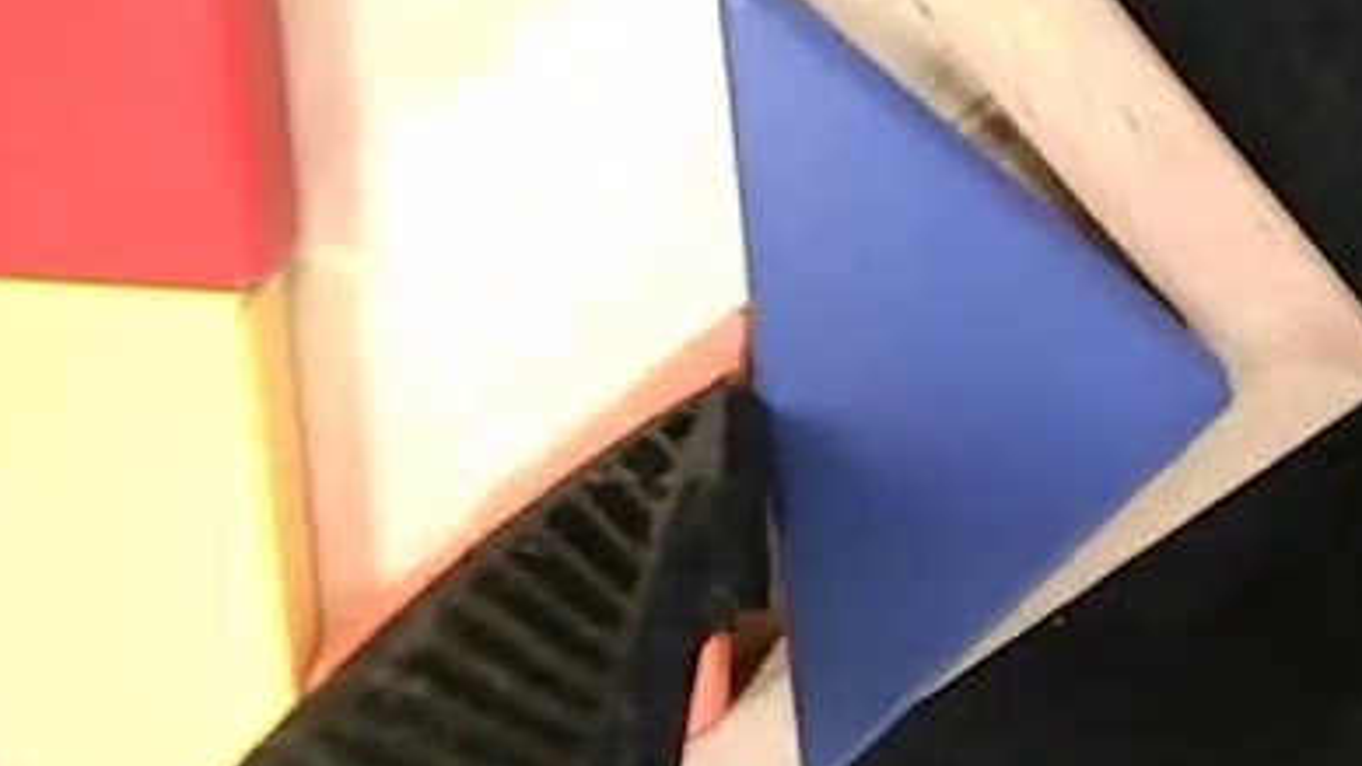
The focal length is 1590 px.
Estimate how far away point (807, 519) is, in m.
0.12
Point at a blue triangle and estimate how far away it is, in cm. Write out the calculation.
Pixel: (971, 386)
Opposite edges: (753, 376), (1177, 322)
Apparent size = √((1177 − 753)² + (376 − 322)²) = 427 px
Real size ≈ 3.3 cm
Distance = focal length × real size / apparent size = 1590 × 3.3 / 427 = 12.3 cm
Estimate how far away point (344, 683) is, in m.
0.10
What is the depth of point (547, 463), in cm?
13.3
